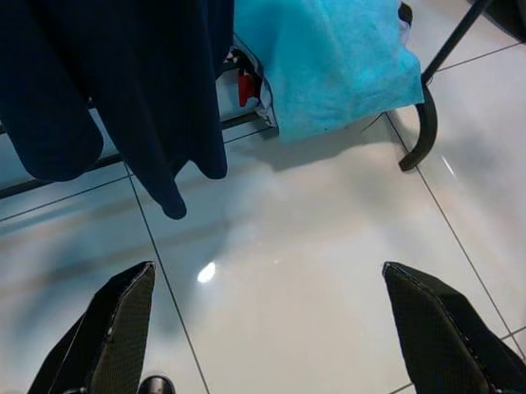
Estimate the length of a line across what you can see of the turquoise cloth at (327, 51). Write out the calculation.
Physical span ≈ 24.7 cm
Endpoints: (264, 71), (398, 29)
Span in the image = √((398 − 264)² + (71 − 29)²) = 140 px
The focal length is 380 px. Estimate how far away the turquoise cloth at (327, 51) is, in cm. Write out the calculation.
Depth = focal length × physical span ÷ span in the image = 380 × 24.7 ÷ 140 = 67.0 cm
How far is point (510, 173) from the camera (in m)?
0.878
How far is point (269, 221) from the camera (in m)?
0.795
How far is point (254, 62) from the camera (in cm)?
68.3
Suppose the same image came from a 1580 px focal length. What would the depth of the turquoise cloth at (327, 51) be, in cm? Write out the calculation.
Depth = focal length × physical span ÷ span in the image = 1580 × 24.7 ÷ 140 = 278.8 cm
